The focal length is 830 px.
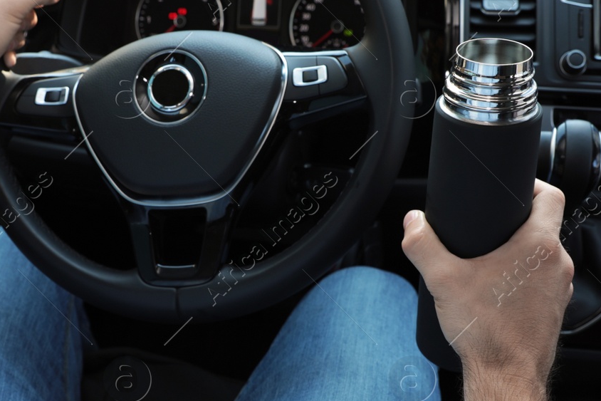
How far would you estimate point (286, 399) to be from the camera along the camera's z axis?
3.07ft

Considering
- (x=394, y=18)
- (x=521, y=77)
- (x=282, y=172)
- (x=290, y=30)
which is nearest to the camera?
(x=521, y=77)

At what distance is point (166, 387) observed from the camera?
4.07 ft

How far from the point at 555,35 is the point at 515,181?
23.7 inches

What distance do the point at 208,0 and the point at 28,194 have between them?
0.46 m

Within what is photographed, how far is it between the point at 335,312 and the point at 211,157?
0.93 ft

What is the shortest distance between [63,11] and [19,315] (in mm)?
499

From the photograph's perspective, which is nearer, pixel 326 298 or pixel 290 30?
pixel 326 298

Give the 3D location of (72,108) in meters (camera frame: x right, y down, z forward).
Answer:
(-0.28, -0.11, 1.01)

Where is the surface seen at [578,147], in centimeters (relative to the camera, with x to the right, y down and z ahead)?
(30, -6, 90)

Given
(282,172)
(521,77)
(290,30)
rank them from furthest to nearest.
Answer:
(290,30)
(282,172)
(521,77)

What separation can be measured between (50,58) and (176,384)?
52cm

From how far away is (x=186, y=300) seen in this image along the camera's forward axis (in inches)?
37.2

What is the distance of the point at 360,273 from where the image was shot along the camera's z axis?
118 centimetres

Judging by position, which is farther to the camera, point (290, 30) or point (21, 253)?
point (290, 30)

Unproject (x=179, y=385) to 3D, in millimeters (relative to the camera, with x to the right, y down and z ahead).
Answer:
(-185, 284, 1247)

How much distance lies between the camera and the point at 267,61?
3.16 ft

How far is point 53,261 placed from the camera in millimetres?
961

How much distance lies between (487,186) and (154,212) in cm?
45

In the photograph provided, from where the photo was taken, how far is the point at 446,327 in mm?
735

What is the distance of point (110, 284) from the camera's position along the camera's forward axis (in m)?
0.96

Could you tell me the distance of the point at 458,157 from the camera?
644 millimetres

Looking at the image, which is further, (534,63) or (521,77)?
(534,63)
